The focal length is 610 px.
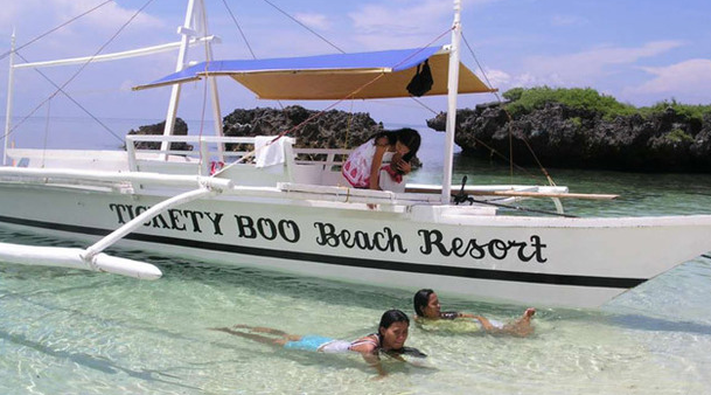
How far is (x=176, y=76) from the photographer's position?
8.39m

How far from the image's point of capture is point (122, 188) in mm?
8617

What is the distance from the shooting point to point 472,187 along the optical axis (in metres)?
8.79

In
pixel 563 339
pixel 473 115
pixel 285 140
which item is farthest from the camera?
pixel 473 115

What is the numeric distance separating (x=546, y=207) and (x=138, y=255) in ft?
42.4

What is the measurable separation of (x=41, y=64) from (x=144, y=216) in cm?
749

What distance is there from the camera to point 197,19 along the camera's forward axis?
10.3m

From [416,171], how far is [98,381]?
107ft

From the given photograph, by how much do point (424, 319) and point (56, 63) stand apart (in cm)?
897

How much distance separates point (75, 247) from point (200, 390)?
5967 millimetres

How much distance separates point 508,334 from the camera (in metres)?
6.17

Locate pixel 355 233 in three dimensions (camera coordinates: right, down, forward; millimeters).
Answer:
(0, 428, 7330)

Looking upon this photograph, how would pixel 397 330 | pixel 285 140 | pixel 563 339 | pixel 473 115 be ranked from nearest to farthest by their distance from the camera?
pixel 397 330, pixel 563 339, pixel 285 140, pixel 473 115

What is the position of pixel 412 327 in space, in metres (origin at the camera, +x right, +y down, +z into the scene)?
(0.60, 1.36, 6.38)

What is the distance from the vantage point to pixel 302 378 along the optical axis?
16.8 ft

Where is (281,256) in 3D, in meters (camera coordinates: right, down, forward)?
(-0.95, 0.76, 7.85)

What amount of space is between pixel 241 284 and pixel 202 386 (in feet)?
10.0

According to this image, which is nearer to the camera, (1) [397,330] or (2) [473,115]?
(1) [397,330]

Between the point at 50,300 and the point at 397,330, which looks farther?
the point at 50,300

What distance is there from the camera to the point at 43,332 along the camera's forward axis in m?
6.02

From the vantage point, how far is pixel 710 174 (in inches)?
1258

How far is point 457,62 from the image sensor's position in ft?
23.5

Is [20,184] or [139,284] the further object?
[20,184]
